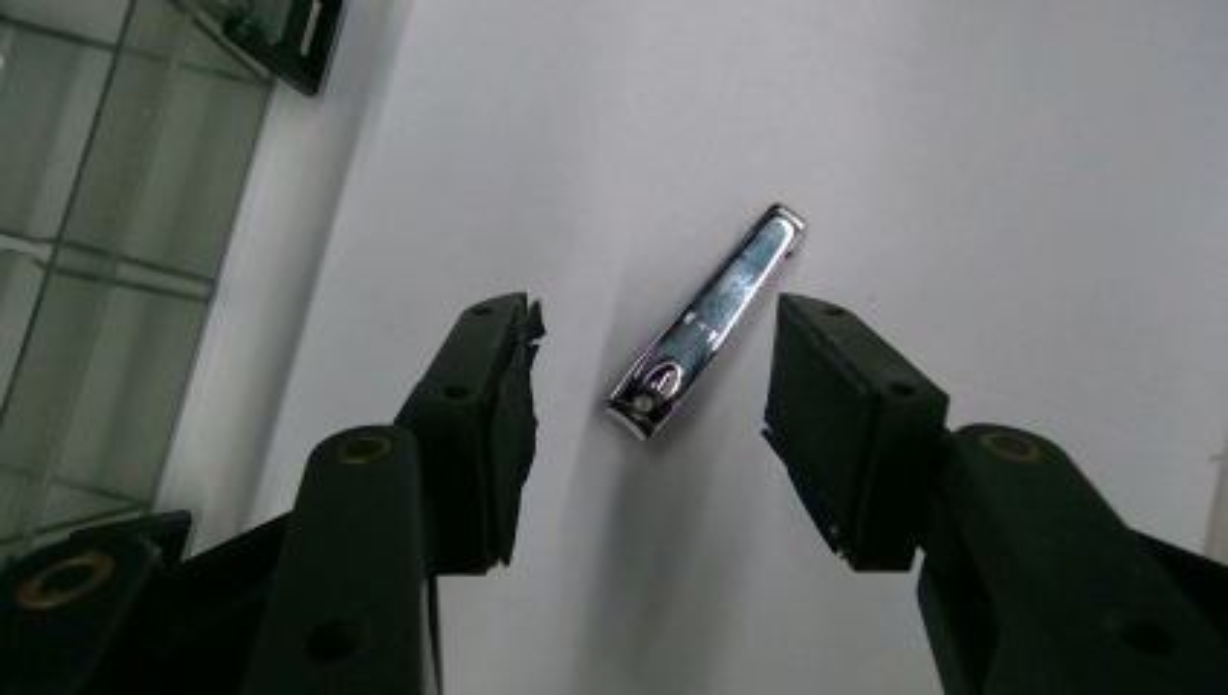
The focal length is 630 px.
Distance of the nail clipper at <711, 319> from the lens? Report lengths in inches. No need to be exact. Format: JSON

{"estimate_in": 5}

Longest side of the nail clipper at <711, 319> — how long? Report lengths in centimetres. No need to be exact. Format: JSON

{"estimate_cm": 6}

